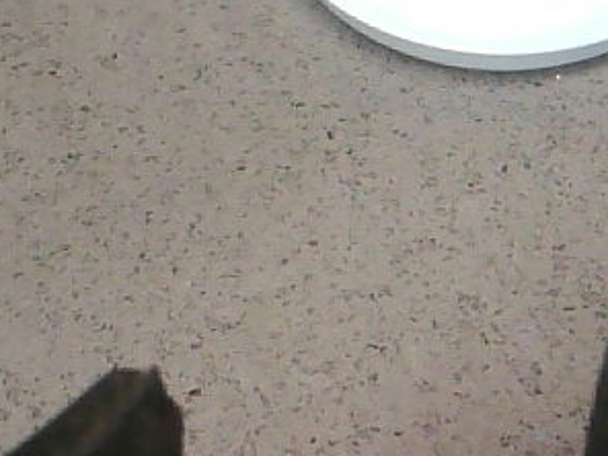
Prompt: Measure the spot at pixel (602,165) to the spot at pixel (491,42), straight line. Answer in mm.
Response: 62 millimetres

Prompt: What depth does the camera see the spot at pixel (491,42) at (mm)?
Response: 358 millimetres

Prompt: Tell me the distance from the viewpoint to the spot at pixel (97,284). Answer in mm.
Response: 329 millimetres

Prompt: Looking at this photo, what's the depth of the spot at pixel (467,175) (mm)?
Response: 336 millimetres

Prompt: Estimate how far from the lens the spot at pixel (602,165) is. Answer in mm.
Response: 332 millimetres

